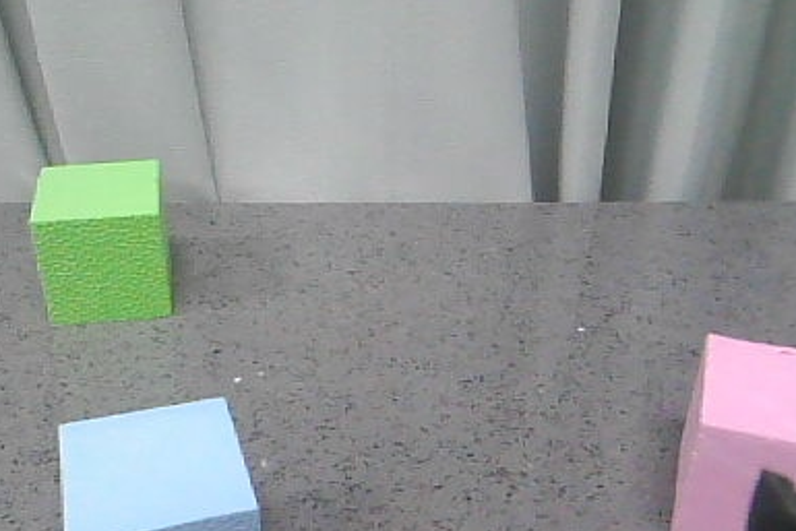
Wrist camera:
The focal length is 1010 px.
<question>will need to grip the green cube, how wide is it</question>
<answer>0.062 metres.</answer>
<question>Say which is more distant from the camera: the green cube or the smooth blue block @ column 160, row 509.</question>
<answer>The green cube.</answer>
